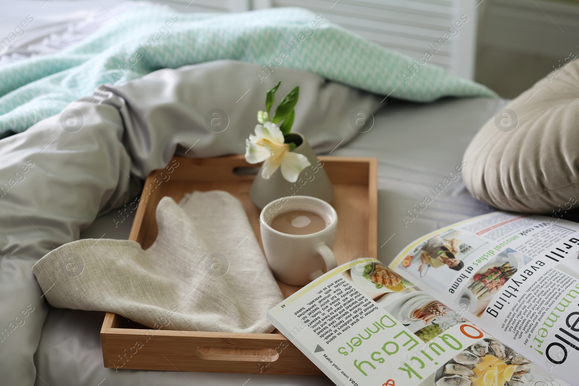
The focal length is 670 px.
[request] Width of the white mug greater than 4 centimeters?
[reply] Yes.
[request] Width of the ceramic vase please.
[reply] 10.7 centimeters.
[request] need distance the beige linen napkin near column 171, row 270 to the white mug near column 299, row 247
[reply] 16.4 centimeters.
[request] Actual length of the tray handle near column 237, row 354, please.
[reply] 8.7 centimeters.
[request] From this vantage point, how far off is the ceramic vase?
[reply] 88.6 centimeters.
